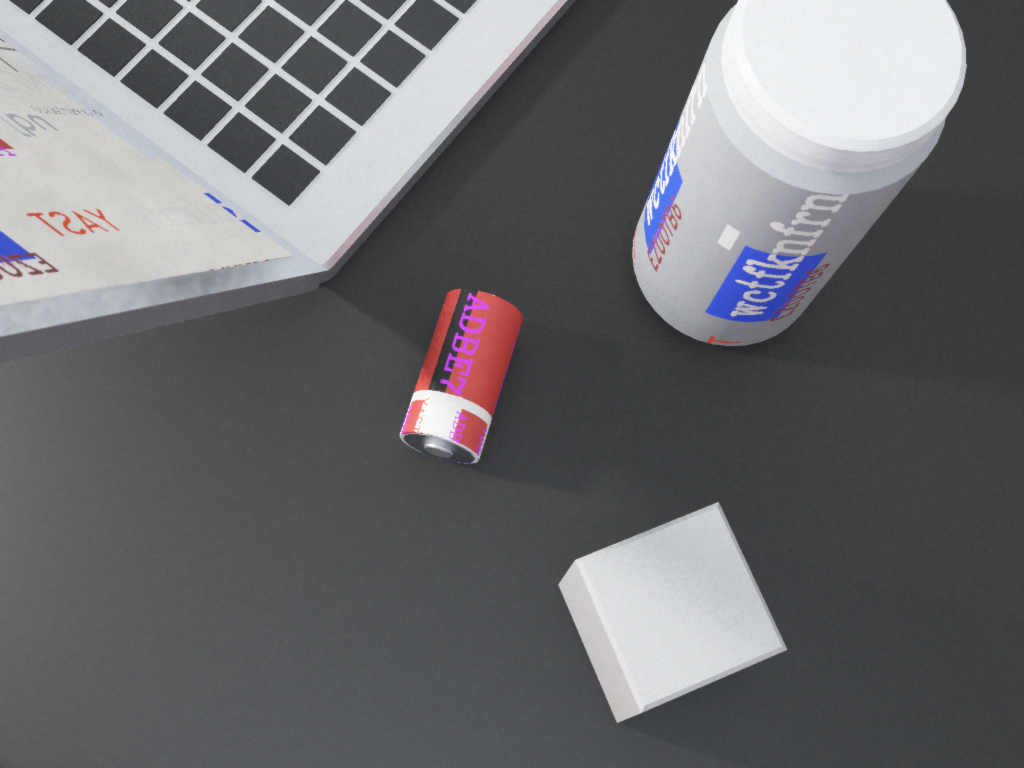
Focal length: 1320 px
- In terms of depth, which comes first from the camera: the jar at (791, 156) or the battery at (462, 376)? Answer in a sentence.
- When the jar at (791, 156) and the battery at (462, 376) are compared by distance to the camera, the closer is the jar.
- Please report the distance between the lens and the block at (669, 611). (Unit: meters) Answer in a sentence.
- The depth of the block at (669, 611) is 0.37 meters.
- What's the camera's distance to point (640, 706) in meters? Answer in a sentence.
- The picture puts point (640, 706) at a depth of 0.36 meters.
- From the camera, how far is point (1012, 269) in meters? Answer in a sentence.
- Measured from the camera, point (1012, 269) is 0.46 meters away.
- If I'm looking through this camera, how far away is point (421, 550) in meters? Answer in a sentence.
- Point (421, 550) has a depth from the camera of 0.42 meters.
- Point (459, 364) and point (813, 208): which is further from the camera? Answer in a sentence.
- Seen from the camera, of point (459, 364) and point (813, 208) the further one is point (459, 364).
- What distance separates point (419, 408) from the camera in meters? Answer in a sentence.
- Point (419, 408) appears at a camera distance of 0.41 meters.
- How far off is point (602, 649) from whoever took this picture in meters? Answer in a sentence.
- The picture puts point (602, 649) at a depth of 0.38 meters.
